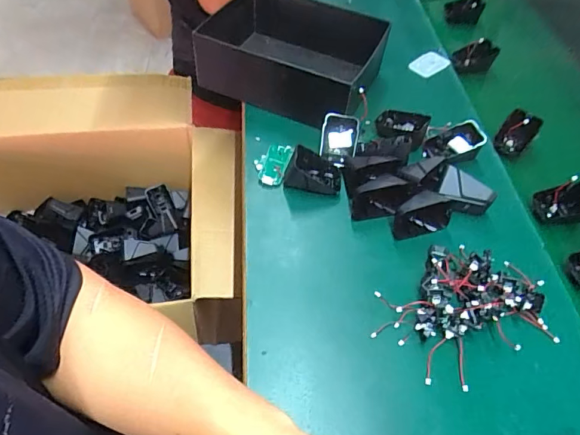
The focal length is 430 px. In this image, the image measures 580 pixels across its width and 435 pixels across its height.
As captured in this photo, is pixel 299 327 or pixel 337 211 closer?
pixel 299 327

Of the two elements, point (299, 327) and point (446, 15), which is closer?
point (299, 327)

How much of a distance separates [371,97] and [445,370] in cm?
46.6

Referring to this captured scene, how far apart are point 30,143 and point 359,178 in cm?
59.2

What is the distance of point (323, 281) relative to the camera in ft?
1.51

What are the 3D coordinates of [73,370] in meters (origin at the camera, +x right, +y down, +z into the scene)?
(-0.166, 0.118, 0.328)

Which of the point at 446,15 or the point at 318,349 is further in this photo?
the point at 446,15

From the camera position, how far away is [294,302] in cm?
44.1

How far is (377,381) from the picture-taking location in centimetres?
39.6

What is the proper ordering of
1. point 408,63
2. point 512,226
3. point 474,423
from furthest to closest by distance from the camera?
point 408,63
point 512,226
point 474,423

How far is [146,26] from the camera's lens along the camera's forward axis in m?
1.70

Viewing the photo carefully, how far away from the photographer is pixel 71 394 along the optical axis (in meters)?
0.33

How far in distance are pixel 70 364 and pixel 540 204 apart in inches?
20.72

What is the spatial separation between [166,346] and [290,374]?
0.12 m

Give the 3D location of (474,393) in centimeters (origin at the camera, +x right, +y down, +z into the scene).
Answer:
(16.9, 16.1, 39.1)

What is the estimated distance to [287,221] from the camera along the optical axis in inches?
19.65

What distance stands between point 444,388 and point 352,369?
85 millimetres

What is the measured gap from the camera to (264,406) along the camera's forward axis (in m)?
0.34

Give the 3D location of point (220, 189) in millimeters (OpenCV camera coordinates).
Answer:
(-120, -47, 732)

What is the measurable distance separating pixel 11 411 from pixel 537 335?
0.45m

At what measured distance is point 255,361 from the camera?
40.1 cm

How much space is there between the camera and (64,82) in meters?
0.82

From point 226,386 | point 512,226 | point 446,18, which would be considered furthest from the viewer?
point 446,18
